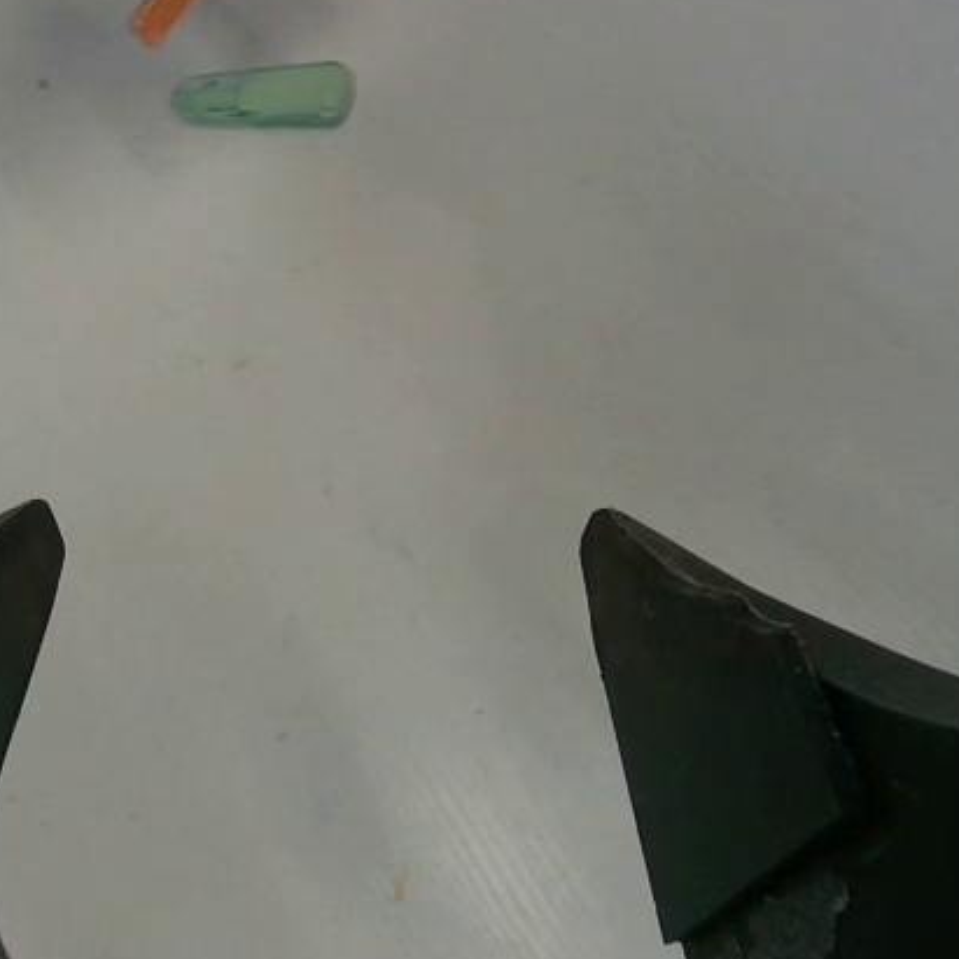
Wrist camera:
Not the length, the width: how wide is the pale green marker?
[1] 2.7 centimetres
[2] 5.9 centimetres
[1] 2.7 centimetres
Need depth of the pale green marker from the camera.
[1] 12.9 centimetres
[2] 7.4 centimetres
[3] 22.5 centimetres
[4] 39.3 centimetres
[4] 39.3 centimetres
